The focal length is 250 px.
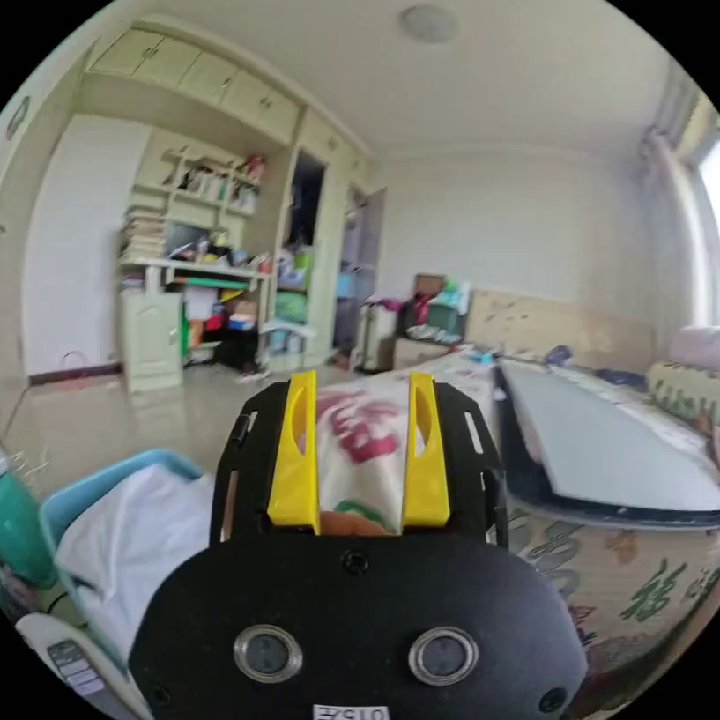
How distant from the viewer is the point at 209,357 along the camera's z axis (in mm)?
2565

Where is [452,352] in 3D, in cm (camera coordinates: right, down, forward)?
(88.8, -7.9, 228.5)

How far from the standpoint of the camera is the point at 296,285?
9.268 ft

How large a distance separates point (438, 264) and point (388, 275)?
702 mm

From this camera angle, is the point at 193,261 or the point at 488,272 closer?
the point at 193,261

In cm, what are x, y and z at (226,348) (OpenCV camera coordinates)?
(-146.3, -13.2, 250.6)

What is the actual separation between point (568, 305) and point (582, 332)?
0.351 metres

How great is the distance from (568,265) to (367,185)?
299.9 centimetres

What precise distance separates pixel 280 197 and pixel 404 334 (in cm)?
207.7

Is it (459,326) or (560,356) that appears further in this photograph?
(459,326)

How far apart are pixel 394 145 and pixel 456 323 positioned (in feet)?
9.065

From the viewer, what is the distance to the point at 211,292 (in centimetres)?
228.3

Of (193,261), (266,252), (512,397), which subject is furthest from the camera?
(266,252)

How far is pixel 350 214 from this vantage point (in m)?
3.251

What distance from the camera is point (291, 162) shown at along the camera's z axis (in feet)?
7.207

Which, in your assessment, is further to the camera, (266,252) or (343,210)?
(343,210)

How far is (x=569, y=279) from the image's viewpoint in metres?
2.205

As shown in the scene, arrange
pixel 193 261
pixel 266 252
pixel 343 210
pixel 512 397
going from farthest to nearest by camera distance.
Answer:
pixel 343 210 > pixel 266 252 > pixel 193 261 > pixel 512 397

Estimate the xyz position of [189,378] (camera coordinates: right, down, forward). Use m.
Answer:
(-1.727, 0.176, 2.157)

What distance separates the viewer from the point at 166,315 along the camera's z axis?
5.631 feet

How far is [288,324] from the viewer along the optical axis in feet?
8.345

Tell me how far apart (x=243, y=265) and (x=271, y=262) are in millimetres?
328

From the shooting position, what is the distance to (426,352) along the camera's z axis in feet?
8.116
